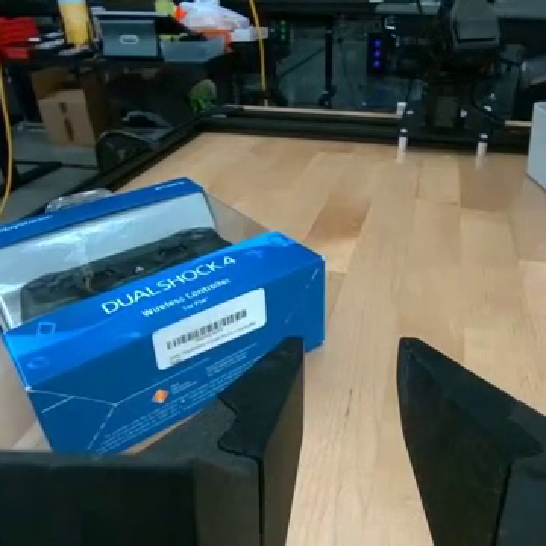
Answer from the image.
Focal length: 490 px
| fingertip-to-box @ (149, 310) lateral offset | 9 centimeters left |
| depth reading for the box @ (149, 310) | 25 centimeters |
